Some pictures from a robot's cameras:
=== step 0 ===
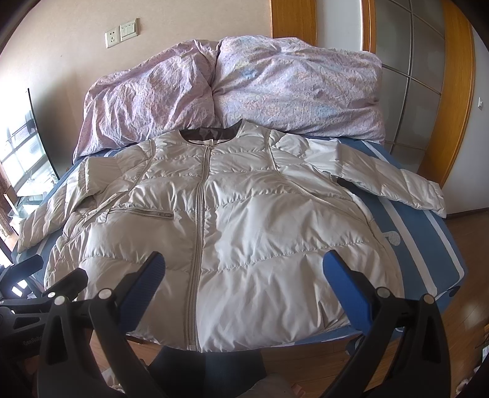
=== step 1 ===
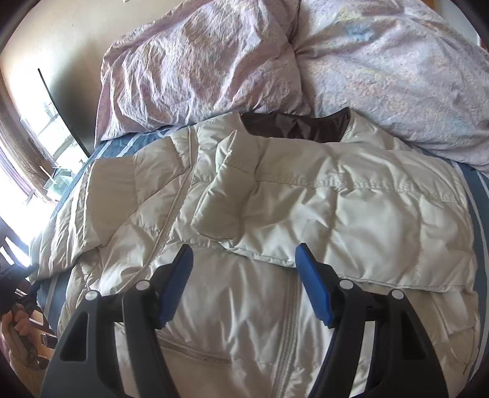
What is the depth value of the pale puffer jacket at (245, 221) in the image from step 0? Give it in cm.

Approx. 27cm

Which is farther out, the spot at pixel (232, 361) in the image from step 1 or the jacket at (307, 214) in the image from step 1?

The jacket at (307, 214) in the image from step 1

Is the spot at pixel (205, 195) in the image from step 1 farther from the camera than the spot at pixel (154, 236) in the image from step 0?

No

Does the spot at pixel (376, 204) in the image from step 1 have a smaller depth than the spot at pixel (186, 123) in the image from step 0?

Yes

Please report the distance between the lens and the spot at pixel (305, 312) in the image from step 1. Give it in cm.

Approx. 12cm

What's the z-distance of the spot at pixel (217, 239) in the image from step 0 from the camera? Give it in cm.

Approx. 27cm

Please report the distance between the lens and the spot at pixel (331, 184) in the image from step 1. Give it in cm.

Approx. 18cm

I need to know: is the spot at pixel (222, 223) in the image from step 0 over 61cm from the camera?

No

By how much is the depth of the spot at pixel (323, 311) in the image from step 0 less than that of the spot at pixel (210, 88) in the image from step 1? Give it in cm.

13cm

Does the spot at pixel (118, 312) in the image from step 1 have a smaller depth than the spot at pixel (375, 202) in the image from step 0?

Yes

